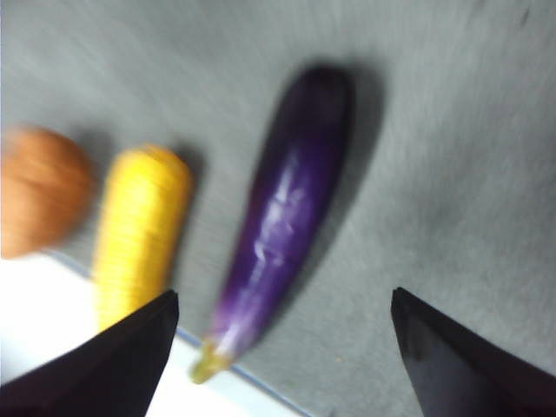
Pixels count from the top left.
(1) Looking at this photo, which side of the eggplant holds the corn, right or left?
Solution: left
(2) Suppose the corn gets packed so it sits right over the eggplant. In the photo, does the corn move left or right?
Solution: right
